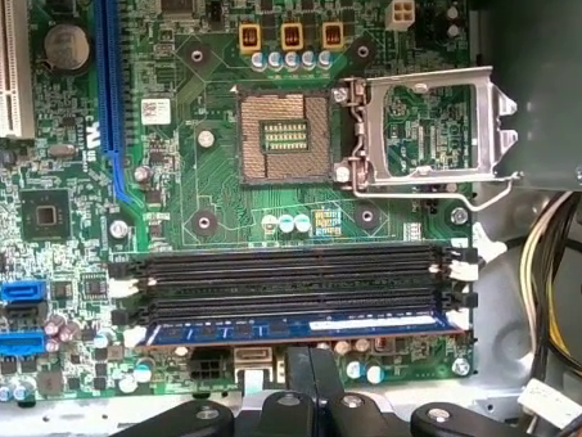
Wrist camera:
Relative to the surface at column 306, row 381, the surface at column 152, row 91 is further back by nine centimetres.
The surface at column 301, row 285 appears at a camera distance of twenty-three centimetres.
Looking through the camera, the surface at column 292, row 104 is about twenty-three centimetres away.
